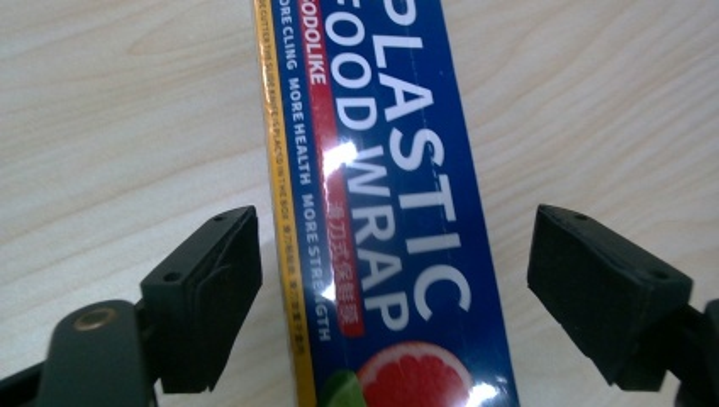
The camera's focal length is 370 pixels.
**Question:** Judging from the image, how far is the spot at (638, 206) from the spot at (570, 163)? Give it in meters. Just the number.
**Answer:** 0.036

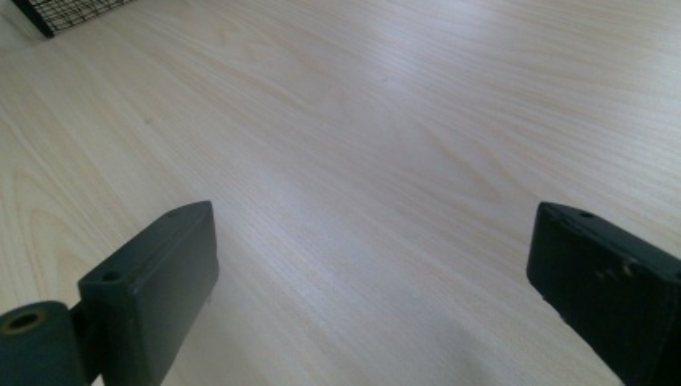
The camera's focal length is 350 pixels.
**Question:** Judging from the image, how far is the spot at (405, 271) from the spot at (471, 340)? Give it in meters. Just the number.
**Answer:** 0.037

